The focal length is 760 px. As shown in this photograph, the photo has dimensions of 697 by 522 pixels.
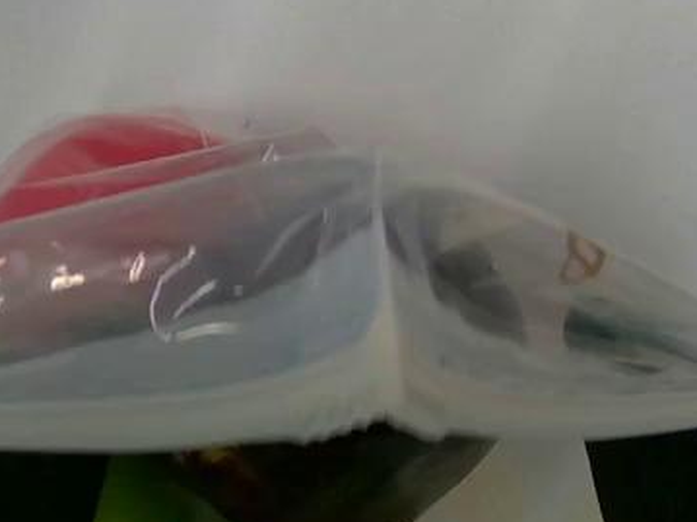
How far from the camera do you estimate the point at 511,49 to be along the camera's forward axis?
0.228m

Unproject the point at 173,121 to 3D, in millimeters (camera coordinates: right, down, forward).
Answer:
(-60, -48, 261)

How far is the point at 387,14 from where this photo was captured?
0.790 feet

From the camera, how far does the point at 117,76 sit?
0.270 meters

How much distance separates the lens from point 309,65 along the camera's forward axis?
0.247 meters

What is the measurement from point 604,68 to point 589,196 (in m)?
0.038

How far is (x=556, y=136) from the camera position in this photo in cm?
22.2

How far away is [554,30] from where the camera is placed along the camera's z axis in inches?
8.83

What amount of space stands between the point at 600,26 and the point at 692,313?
0.087 meters

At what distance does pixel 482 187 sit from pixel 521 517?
9.5 cm

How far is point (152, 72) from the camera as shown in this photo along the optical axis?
0.870ft

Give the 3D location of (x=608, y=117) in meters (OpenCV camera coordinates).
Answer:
(0.076, -0.042, 0.218)

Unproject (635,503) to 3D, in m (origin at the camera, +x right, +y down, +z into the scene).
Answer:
(0.043, 0.036, 0.114)

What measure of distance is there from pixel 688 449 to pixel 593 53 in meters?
0.154

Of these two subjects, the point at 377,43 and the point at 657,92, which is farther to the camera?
the point at 377,43

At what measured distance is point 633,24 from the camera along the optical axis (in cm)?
21.7

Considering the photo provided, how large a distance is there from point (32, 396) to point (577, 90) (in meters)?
0.175

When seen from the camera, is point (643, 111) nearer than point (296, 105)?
Yes

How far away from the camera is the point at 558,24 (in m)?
0.224

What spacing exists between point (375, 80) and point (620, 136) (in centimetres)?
7.7
